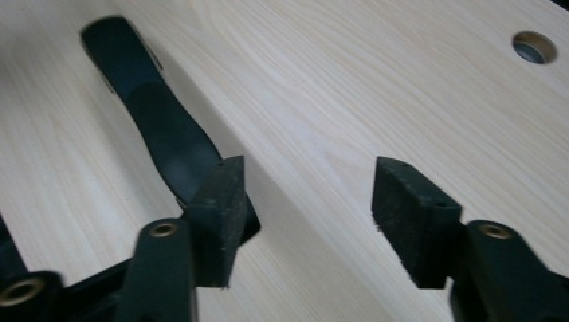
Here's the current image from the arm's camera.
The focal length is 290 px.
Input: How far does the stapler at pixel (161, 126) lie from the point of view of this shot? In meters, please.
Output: ~0.220 m
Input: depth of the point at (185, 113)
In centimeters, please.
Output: ~23.4 cm
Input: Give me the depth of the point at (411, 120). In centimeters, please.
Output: ~28.4 cm
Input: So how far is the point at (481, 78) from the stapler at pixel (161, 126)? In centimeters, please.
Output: ~32.1 cm
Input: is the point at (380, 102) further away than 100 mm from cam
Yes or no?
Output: Yes
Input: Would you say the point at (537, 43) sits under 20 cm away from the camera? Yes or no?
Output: No
